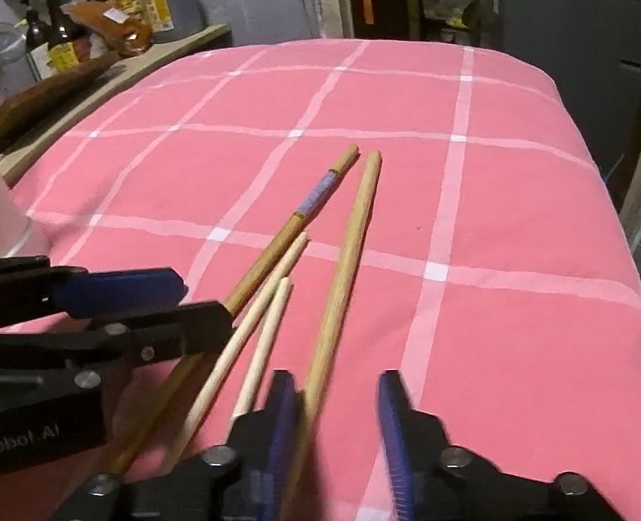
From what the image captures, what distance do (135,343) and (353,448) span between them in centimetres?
7.5

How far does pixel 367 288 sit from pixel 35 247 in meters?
0.221

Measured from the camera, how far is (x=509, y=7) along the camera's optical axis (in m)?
0.788

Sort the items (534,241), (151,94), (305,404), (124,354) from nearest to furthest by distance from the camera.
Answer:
(124,354) < (305,404) < (534,241) < (151,94)

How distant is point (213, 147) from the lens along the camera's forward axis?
26.0 centimetres

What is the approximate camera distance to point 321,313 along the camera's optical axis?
15.3 centimetres

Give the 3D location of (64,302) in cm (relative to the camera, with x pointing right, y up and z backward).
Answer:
(-10.2, -1.5, -13.3)

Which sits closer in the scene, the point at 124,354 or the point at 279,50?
the point at 124,354

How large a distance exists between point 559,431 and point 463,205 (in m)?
0.117

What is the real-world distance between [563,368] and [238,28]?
87.2cm

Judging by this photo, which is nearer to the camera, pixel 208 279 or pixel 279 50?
pixel 208 279

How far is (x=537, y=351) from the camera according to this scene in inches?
4.93

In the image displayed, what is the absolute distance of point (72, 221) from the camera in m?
0.241

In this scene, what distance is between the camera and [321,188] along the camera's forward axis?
20.3 cm

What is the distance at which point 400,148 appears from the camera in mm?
224

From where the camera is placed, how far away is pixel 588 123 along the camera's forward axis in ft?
3.002

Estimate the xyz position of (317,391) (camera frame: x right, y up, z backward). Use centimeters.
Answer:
(-0.1, -4.4, -12.9)
